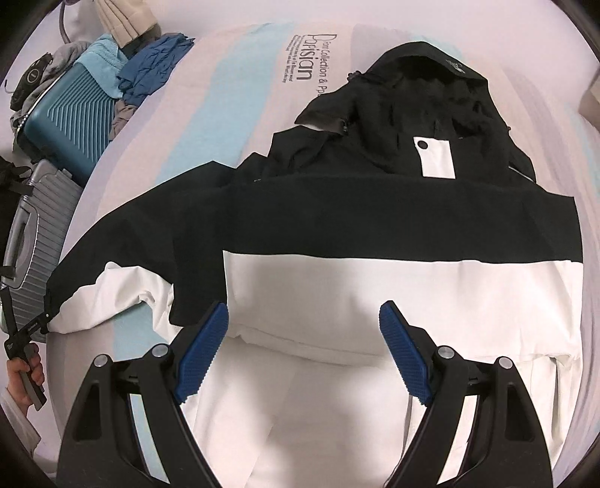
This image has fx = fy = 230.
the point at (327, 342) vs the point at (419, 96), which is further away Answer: I'd go with the point at (419, 96).
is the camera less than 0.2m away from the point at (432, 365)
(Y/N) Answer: Y.
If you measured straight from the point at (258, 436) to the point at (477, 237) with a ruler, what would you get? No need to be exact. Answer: That's roughly 0.29m.
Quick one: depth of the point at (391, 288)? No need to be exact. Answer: Depth: 0.19m.
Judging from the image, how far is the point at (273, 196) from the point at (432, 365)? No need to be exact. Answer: Just about 0.18m.
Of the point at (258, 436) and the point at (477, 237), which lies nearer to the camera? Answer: Pretty sure it's the point at (258, 436).
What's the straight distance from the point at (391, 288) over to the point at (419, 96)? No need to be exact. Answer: Straight line: 0.29m.
